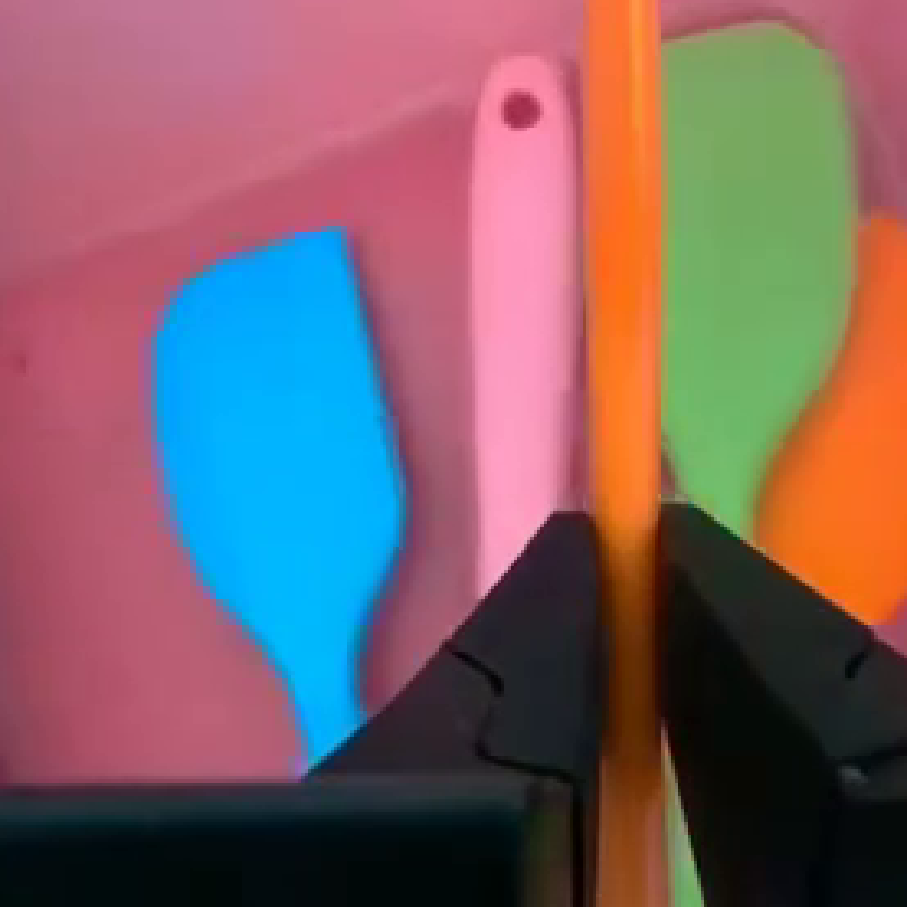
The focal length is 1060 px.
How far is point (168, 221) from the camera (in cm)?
20.7
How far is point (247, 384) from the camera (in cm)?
19.5
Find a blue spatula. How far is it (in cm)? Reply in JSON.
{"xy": [276, 466], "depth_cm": 19.1}
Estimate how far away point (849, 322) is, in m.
0.174
